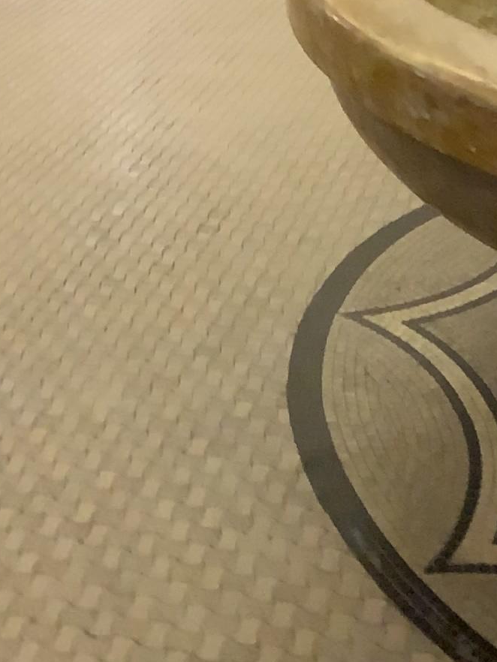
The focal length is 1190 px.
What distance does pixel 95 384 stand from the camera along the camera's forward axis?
2.17 m

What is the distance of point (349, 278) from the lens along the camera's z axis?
237 cm

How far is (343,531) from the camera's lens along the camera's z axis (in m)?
1.83

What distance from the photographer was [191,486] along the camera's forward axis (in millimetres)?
1927

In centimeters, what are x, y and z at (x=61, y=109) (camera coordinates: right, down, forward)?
(-53, -63, 333)

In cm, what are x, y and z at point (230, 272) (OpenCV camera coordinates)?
(-4, -12, 251)

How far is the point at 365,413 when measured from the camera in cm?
208

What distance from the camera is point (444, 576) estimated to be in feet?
5.72

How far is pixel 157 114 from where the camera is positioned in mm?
3276

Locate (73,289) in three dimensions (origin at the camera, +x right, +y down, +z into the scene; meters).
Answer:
(-0.36, -0.09, 2.47)

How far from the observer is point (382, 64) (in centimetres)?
133

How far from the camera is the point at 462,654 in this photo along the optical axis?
162 centimetres
